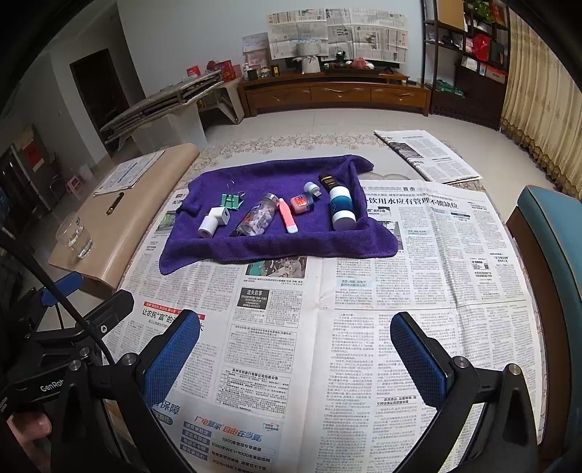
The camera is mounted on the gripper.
Operator: Kindly provide the distance between the point at x=371, y=380 and the white-and-teal bottle at x=342, y=207. Answer in centimetres. A rough figure will do.
Robot: 25 cm
Operator: The purple towel at x=204, y=251 is how far from the camera (centimetres)? A rough figure will do.
Robot: 34 cm
Operator: how far is the purple towel at x=204, y=251 from the point at x=393, y=240 in real life
Answer in centimetres. A rough figure will do.
Robot: 30 cm
Operator: Find the distance between the white-and-teal bottle at x=342, y=207 and the camera. Answer in centimetres. A rough figure will do.
Robot: 33 cm
Operator: Work out how far the small red jar at x=302, y=204 is from the camera's viewpoint. Answer in centimetres. A rough figure will do.
Robot: 37 cm
Operator: What's the depth to the white tape roll at x=208, y=225 (centimetres)? A rough figure will do.
Robot: 37 cm
Operator: Of the pink tube at x=287, y=217 and the point at x=425, y=416, which one is farther from the camera?
Robot: The pink tube at x=287, y=217
